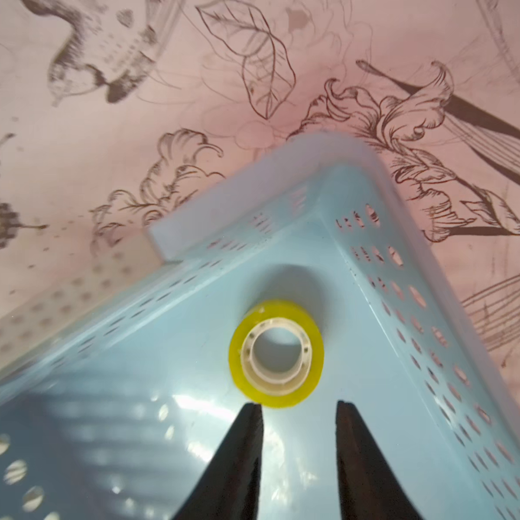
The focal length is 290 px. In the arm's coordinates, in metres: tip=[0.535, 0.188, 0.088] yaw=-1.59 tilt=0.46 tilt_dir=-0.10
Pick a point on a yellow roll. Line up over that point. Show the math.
Yellow roll: pixel (273, 388)
Spot straight below the gripper: (296, 357)
Error right in the picture ≈ -0.012 m
Error up in the picture ≈ -0.012 m
Picture right, in the arm's axes = (cos(yaw), sin(yaw)) = (cos(-1.59), sin(-1.59)) = (-0.019, -1.000)
Picture up, in the arm's axes = (-sin(yaw), cos(yaw)) = (1.000, -0.019)
Move = error right × picture right + error up × picture up = -0.012 × (-0.019, -1.000) + (-0.012) × (1.000, -0.019) = (-0.012, 0.012) m
New position = tip + move = (0.535, 0.188) + (-0.012, 0.012) = (0.523, 0.200) m
Distance to move = √((-0.012)² + 0.012²) = 0.017 m
Already lined up (within 0.02 m)? 0.017 < 0.02, so yes
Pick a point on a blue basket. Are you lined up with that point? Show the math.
Blue basket: pixel (114, 421)
Spot straight below the gripper: (296, 357)
Error right in the picture ≈ -0.101 m
Error up in the picture ≈ -0.037 m
Picture right, in the arm's axes = (cos(yaw), sin(yaw)) = (cos(-1.59), sin(-1.59)) = (-0.019, -1.000)
Picture up, in the arm's axes = (-sin(yaw), cos(yaw)) = (1.000, -0.019)
Move = error right × picture right + error up × picture up = -0.101 × (-0.019, -1.000) + (-0.037) × (1.000, -0.019) = (-0.035, 0.102) m
New position = tip + move = (0.535, 0.188) + (-0.035, 0.102) = (0.500, 0.290) m
Distance to move = √((-0.035)² + 0.102²) = 0.108 m
Lined up (within 0.02 m)? 0.108 ≥ 0.02, so no
